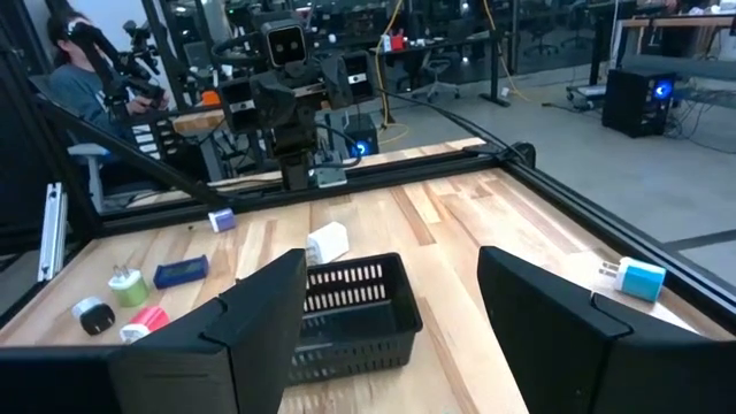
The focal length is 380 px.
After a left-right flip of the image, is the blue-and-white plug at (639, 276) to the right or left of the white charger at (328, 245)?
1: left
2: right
1
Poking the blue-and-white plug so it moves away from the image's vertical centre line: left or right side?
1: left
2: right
1
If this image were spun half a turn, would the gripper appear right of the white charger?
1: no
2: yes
1
